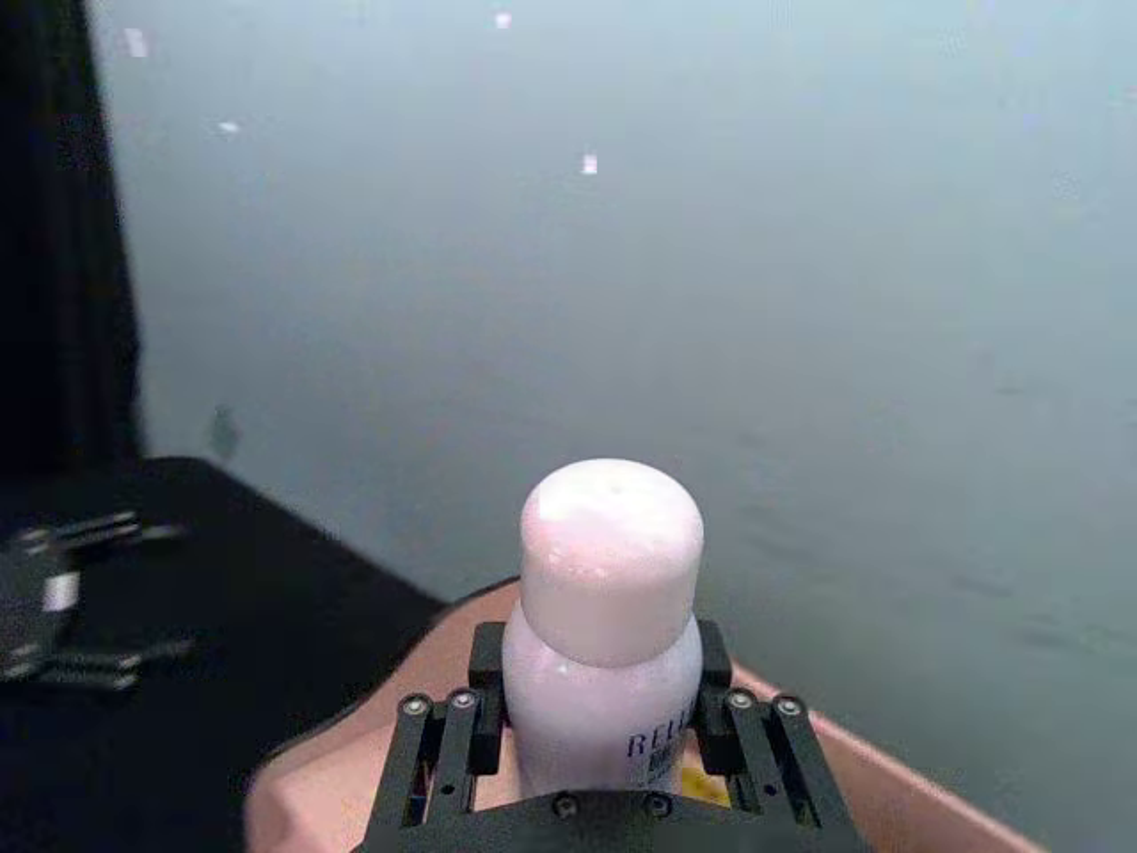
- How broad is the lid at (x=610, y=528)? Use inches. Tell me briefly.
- Measured across, the lid at (x=610, y=528) comes to 1.2 inches.
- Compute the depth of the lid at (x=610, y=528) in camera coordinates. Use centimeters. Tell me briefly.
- The lid at (x=610, y=528) lies at roughly 12.0 centimeters from the camera.
